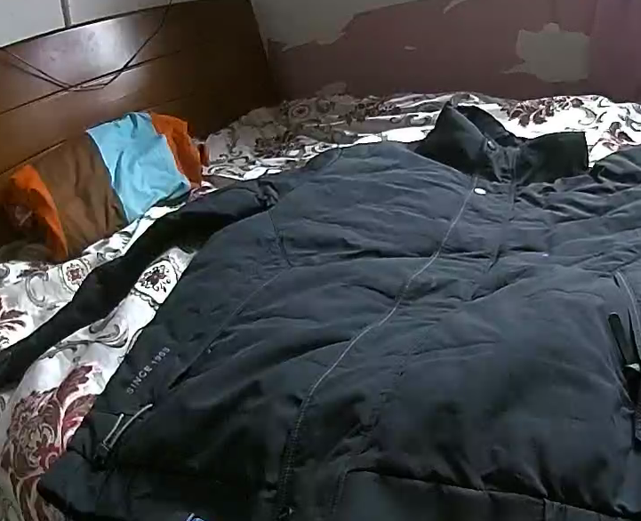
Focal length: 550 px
What's the camera depth reading for the spot at (x=409, y=284)?
Approximately 0.461 metres.
Depth of the spot at (x=171, y=6) from the viewer?
Approximately 1.475 metres.
What is the depth value of the spot at (x=231, y=239)?
Approximately 0.606 metres.
How far into the scene is the spot at (x=581, y=82), counting from the camera?
Approximately 1.280 metres.
What distance separates the spot at (x=6, y=149) from the camera?
Approximately 1.134 metres.
